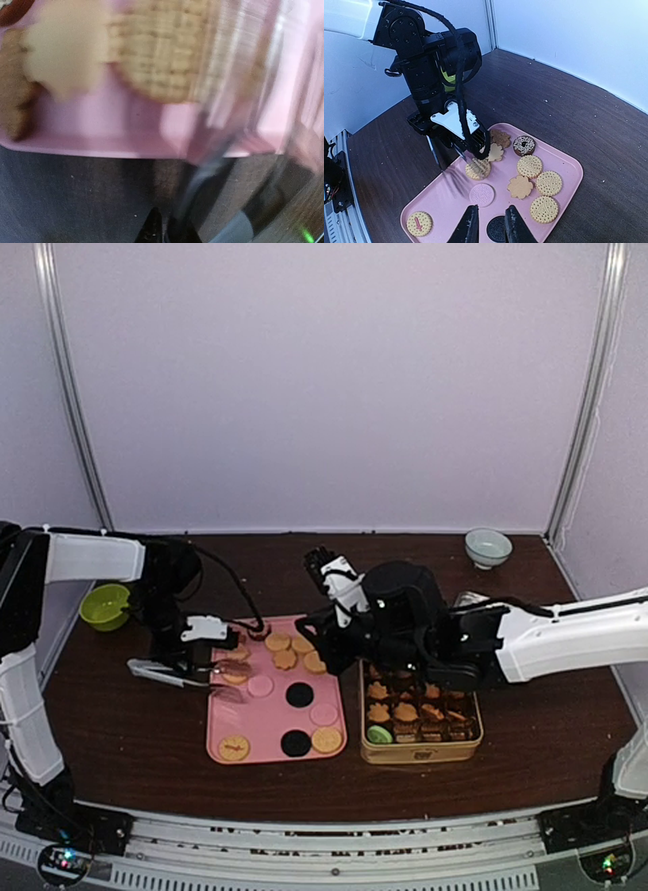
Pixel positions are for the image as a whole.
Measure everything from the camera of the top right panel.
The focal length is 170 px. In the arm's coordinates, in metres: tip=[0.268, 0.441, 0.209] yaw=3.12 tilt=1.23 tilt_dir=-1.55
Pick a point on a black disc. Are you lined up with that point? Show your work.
Black disc: at (498, 229)
Spot straight below the gripper: (506, 242)
Gap right in the image ≈ -0.010 m
Gap up in the image ≈ 0.022 m
Image right, in the arm's axes = (cos(yaw), sin(yaw)) = (cos(3.12), sin(3.12)) = (-1.000, 0.022)
Image up, in the arm's axes = (-sin(yaw), cos(yaw)) = (-0.022, -1.000)
Move = gap right × image right + gap up × image up = -0.010 × (-1.000, 0.022) + 0.022 × (-0.022, -1.000) = (0.010, -0.022) m
Goal = tip + move = (0.268, 0.441) + (0.010, -0.022) = (0.278, 0.419) m
Distance to move = √(0.010² + (-0.022)²) = 0.024 m
Lined up (within 0.02 m)? 0.024 ≥ 0.02, so no
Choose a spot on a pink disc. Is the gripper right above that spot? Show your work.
Pink disc: at (483, 194)
Spot straight below the gripper: (506, 242)
Gap right in the image ≈ -0.037 m
Gap up in the image ≈ 0.086 m
Image right, in the arm's axes = (cos(yaw), sin(yaw)) = (cos(3.12), sin(3.12)) = (-1.000, 0.022)
Image up, in the arm's axes = (-sin(yaw), cos(yaw)) = (-0.022, -1.000)
Move = gap right × image right + gap up × image up = -0.037 × (-1.000, 0.022) + 0.086 × (-0.022, -1.000) = (0.035, -0.087) m
Goal = tip + move = (0.268, 0.441) + (0.035, -0.087) = (0.303, 0.354) m
Distance to move = √(0.035² + (-0.087)²) = 0.094 m
Lined up (within 0.02 m)? 0.094 ≥ 0.02, so no
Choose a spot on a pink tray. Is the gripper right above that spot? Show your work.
Pink tray: at (567, 170)
Spot straight below the gripper: (506, 242)
Gap right in the image ≈ 0.123 m
Gap up in the image ≈ 0.118 m
Image right, in the arm's axes = (cos(yaw), sin(yaw)) = (cos(3.12), sin(3.12)) = (-1.000, 0.022)
Image up, in the arm's axes = (-sin(yaw), cos(yaw)) = (-0.022, -1.000)
Move = gap right × image right + gap up × image up = 0.123 × (-1.000, 0.022) + 0.118 × (-0.022, -1.000) = (-0.126, -0.115) m
Goal = tip + move = (0.268, 0.441) + (-0.126, -0.115) = (0.142, 0.326) m
Distance to move = √((-0.126)² + (-0.115)²) = 0.171 m
Lined up (within 0.02 m)? 0.171 ≥ 0.02, so no
